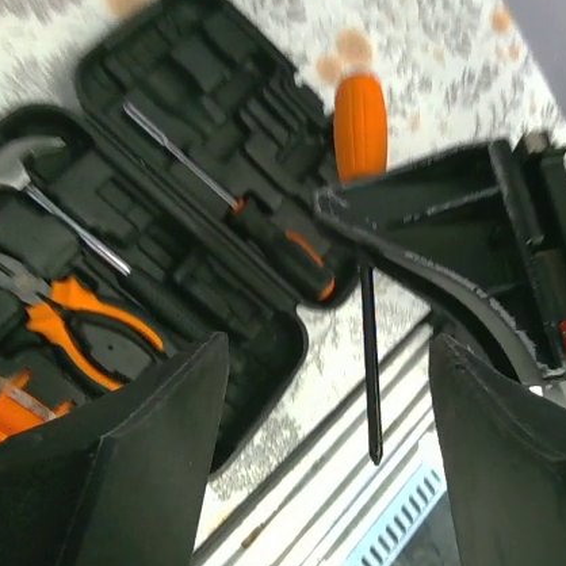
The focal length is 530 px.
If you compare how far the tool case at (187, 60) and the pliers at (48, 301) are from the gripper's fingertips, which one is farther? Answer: The tool case
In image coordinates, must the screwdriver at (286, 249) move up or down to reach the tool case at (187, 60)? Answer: Up
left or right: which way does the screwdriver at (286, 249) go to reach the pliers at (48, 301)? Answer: Left
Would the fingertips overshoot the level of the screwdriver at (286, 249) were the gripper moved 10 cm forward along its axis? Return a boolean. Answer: False
